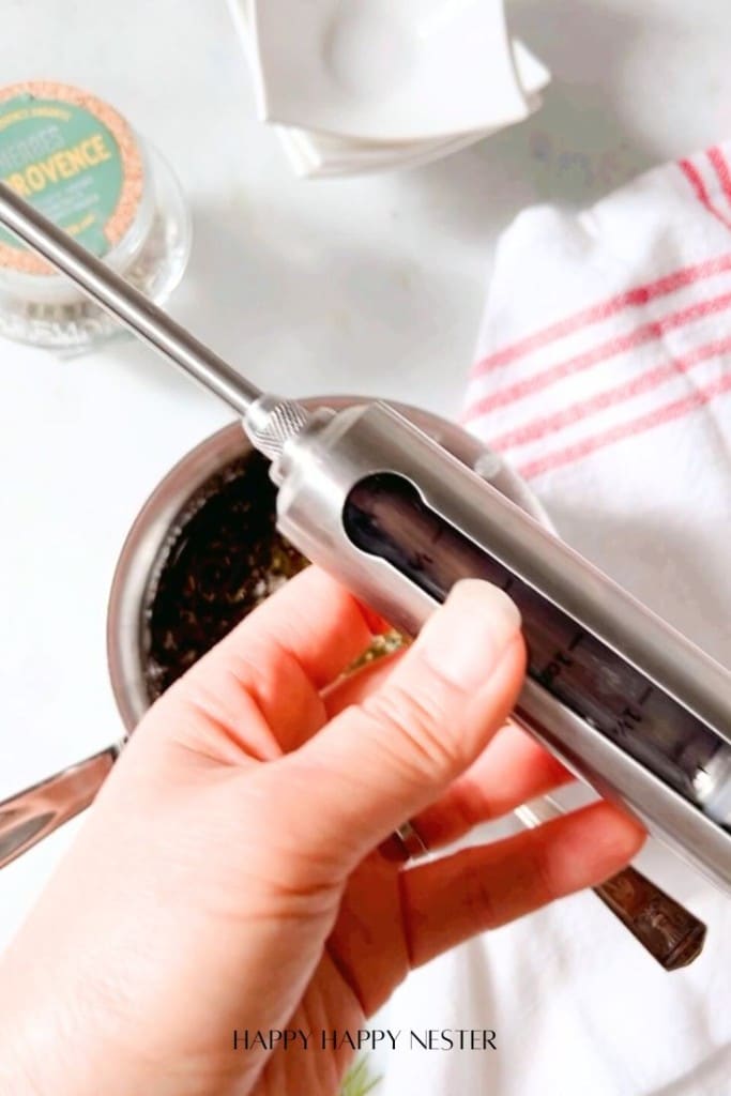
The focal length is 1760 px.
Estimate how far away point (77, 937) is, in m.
0.42
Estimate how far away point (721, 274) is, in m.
0.56
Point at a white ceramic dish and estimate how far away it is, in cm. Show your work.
Pixel: (400, 154)
Endpoints: (294, 170), (549, 80)
Size in pixels = sqrt((549 - 294)**2 + (170 - 80)**2) = 270 px
Physical size ~ 8.3 cm
Depth = focal length * physical size / size in pixels = 1760 * 8.3 / 270 = 54.1 cm
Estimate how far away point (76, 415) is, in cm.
56.8
